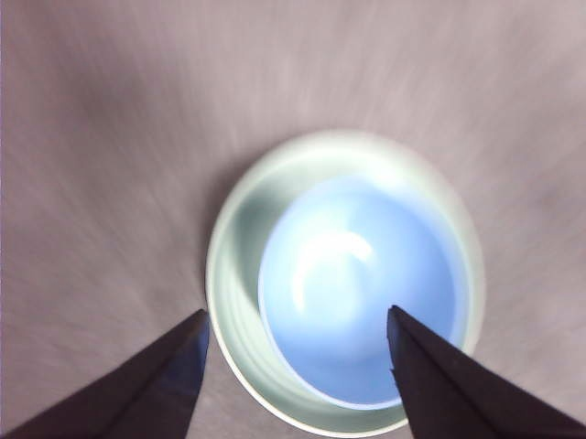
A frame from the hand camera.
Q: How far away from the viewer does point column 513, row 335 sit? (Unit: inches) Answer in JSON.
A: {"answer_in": 13.5}
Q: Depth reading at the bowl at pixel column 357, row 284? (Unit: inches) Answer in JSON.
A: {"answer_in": 12.3}
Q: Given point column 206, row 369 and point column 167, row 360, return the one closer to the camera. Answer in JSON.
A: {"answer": "point column 167, row 360"}
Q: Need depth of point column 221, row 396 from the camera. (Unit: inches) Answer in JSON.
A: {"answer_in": 10.9}
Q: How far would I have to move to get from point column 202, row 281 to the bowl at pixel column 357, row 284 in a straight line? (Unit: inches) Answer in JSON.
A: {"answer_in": 4.5}
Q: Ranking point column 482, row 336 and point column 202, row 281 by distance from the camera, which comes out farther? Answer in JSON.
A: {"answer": "point column 482, row 336"}
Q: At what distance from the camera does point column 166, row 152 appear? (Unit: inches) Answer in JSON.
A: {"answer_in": 11.7}
